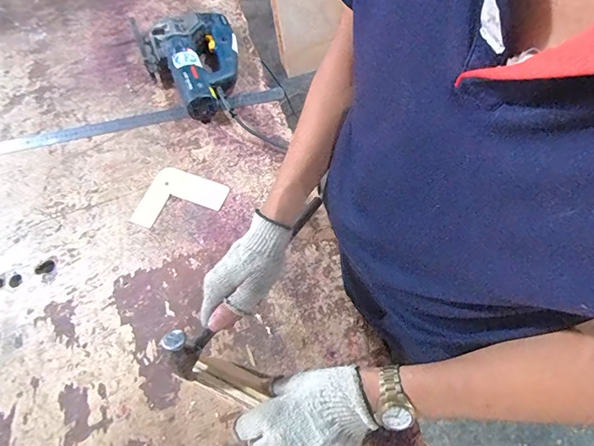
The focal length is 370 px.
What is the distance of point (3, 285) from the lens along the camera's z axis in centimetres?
65.4

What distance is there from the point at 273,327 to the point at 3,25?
997 mm

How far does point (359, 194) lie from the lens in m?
0.370

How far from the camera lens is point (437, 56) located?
22.3 centimetres

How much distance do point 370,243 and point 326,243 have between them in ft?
0.848

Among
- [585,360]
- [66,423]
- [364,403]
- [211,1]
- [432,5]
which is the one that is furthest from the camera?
[211,1]

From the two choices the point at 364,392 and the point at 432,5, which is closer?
the point at 432,5

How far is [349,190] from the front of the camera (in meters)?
0.394

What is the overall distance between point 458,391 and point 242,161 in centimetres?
52.8

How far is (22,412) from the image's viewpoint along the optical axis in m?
0.572

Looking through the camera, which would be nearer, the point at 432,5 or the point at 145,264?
the point at 432,5

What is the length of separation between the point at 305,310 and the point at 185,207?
28.5 centimetres

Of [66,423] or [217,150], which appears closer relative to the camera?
[66,423]

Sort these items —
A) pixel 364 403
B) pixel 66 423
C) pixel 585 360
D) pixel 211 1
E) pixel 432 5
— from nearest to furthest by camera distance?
pixel 432 5 → pixel 585 360 → pixel 364 403 → pixel 66 423 → pixel 211 1

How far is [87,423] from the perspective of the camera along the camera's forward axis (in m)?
0.558

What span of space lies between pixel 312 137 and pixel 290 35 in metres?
1.203

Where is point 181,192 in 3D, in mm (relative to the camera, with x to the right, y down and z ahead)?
(-209, -55, 696)

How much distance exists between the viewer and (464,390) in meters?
0.323

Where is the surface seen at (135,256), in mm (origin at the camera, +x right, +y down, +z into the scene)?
(-274, 57, 656)

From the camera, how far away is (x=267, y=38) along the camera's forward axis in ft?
5.881

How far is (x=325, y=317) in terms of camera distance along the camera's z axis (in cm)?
58.9

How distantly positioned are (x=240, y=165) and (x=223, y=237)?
0.474 ft

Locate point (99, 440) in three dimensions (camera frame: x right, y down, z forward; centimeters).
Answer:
(-27.8, 30.7, 54.7)
